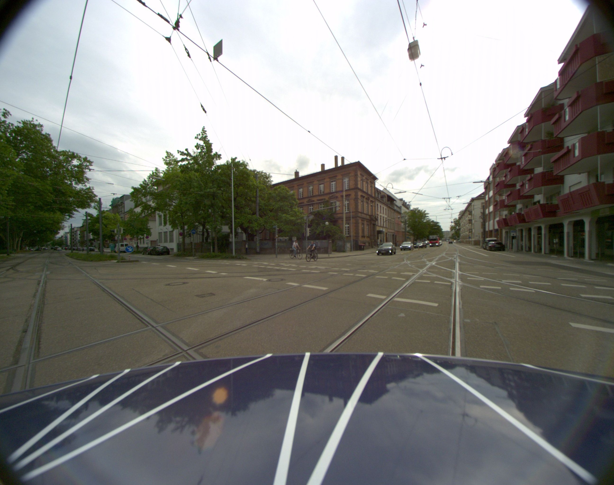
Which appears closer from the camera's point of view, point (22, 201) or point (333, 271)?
point (333, 271)

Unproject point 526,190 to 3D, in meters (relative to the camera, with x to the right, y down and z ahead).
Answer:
(21.54, -5.37, 21.26)

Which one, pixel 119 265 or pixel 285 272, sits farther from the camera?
pixel 119 265

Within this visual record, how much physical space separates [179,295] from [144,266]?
12.3m

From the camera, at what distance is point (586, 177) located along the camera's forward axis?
50.0ft

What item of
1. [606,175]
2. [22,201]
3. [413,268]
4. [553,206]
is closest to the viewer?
[413,268]

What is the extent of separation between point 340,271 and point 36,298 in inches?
442

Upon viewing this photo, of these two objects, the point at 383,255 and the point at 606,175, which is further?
the point at 383,255

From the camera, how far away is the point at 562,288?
21.9 feet

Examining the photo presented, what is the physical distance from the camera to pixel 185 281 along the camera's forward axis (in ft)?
31.3

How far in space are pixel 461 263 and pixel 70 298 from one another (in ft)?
63.4

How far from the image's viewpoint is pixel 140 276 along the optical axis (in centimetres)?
1131

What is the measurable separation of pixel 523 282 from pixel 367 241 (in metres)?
34.2

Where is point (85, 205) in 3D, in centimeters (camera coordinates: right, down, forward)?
(-4083, -726, 3948)

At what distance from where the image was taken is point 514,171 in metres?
25.3

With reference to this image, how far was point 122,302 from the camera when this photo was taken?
6.37m

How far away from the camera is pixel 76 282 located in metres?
9.88

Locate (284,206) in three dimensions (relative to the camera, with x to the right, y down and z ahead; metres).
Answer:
(-3.03, -4.89, 27.44)

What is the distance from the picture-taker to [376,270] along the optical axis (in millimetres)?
11414

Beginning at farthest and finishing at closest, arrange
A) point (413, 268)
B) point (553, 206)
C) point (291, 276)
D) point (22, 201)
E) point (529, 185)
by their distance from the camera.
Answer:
1. point (22, 201)
2. point (529, 185)
3. point (553, 206)
4. point (413, 268)
5. point (291, 276)

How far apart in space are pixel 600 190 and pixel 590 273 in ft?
19.4

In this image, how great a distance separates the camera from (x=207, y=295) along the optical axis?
691cm

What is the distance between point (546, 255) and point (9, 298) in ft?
113
